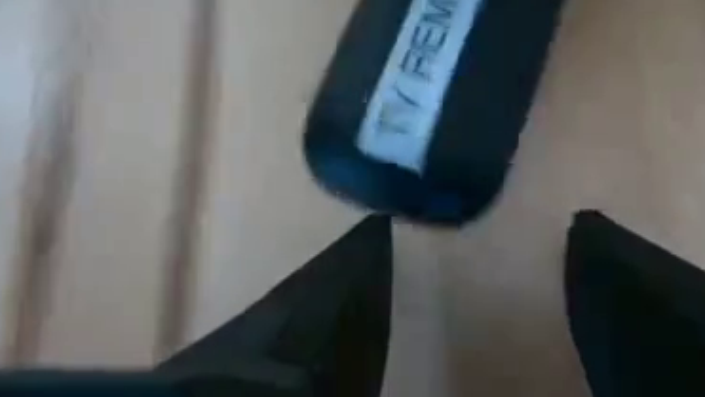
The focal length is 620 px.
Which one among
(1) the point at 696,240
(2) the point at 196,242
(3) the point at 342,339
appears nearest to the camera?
(3) the point at 342,339

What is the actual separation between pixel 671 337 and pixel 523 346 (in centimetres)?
3.8

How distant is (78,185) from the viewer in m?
0.133

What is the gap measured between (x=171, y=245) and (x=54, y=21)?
0.210ft

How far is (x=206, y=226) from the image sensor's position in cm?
12.4

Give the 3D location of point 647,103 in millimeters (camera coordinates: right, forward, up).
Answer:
(55, 108, 17)

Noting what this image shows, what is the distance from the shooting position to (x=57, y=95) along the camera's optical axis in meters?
0.141

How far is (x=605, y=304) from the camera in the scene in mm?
85

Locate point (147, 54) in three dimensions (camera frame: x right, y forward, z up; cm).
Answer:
(-4.4, 13.8, 3.2)

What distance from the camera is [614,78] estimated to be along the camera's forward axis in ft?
0.363

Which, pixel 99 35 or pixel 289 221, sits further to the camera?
pixel 99 35

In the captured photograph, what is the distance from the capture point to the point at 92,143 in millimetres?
135

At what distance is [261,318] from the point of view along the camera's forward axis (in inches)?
2.72

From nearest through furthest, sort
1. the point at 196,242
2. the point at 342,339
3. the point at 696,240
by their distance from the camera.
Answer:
the point at 342,339, the point at 696,240, the point at 196,242

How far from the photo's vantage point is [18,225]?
134 mm

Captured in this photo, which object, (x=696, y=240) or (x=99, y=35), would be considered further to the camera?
(x=99, y=35)

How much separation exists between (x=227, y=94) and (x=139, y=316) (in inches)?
1.82

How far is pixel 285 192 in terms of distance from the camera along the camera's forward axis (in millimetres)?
122

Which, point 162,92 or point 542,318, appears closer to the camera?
point 542,318

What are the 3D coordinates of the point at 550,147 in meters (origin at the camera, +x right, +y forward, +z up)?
(0.037, 0.111, 0.009)

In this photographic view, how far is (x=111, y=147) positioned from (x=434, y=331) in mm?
77

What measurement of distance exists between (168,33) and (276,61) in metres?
0.027
